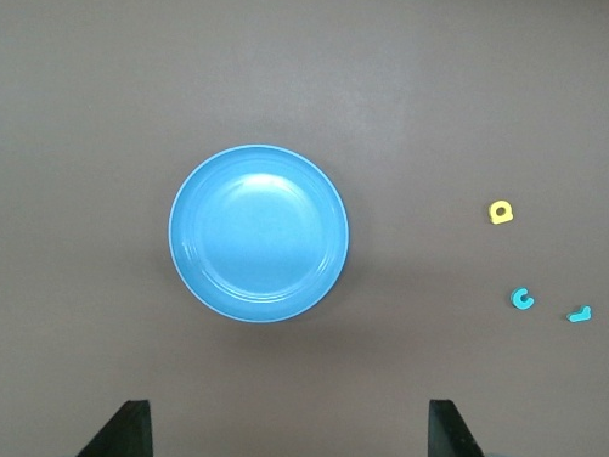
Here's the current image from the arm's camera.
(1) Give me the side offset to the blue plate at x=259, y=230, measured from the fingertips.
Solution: left 60 millimeters
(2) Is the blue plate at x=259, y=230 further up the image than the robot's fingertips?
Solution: yes
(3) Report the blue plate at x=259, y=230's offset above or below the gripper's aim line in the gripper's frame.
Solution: up 32 millimeters
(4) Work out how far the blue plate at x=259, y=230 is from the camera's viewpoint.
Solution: 535 millimeters
